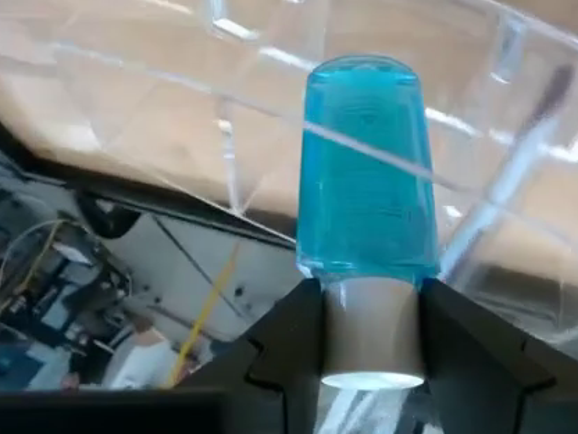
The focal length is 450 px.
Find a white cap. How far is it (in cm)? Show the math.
Position in the image: (374, 359)
Edge pixels: (373, 277), (373, 388)
Apparent size = 388 − 277 = 111 px
Actual size ≈ 2.3 cm
Distance from the camera = focal length × actual size / apparent size = 450 × 2.3 / 111 = 9.3 cm
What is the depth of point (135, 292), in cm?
468.5
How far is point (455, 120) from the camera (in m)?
0.192
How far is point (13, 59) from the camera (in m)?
0.298
